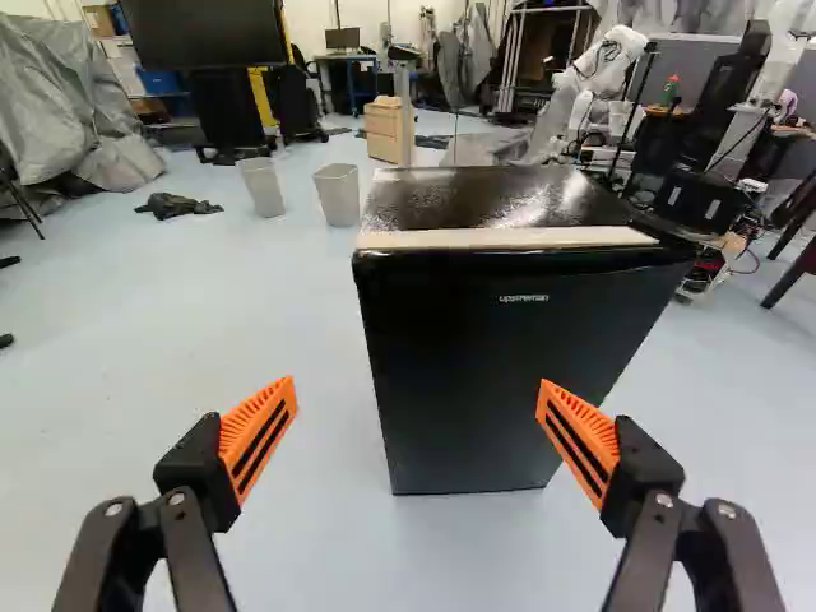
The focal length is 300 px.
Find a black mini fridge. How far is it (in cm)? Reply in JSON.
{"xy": [502, 279], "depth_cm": 41.6}
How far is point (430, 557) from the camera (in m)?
0.783
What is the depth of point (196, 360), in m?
1.310
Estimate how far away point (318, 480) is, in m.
0.931
